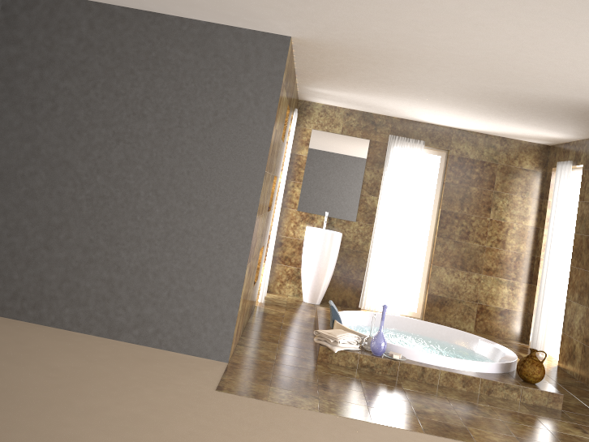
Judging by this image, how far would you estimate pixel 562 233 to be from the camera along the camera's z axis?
8.28 meters

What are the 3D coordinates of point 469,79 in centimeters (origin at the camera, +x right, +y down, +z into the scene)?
(147, -117, 578)

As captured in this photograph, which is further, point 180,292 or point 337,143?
point 337,143

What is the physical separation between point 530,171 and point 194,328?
5482 mm

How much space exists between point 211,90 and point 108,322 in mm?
1895

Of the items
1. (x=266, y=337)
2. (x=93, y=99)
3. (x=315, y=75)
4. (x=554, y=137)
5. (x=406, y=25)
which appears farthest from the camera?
(x=554, y=137)

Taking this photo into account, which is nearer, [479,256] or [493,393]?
[493,393]

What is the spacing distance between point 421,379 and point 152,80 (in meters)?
3.25

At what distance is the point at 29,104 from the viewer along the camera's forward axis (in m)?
5.41

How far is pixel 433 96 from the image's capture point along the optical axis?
6.98m

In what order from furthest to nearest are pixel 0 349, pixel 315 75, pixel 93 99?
pixel 315 75 → pixel 93 99 → pixel 0 349

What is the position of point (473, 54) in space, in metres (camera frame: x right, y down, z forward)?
(1.27, -1.17, 4.85)

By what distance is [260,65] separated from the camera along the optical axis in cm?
536

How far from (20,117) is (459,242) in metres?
5.79

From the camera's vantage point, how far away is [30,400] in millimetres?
3947

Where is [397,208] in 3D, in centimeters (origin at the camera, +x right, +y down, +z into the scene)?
(132, -17, 918)

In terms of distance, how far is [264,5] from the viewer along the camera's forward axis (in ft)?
14.8

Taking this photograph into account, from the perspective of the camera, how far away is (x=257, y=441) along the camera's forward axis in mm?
4016

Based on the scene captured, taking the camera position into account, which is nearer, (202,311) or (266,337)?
(202,311)

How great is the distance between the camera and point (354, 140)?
9164mm

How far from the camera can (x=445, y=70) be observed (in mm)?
5587

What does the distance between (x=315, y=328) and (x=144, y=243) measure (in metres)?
2.59

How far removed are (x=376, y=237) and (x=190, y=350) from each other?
13.9 feet
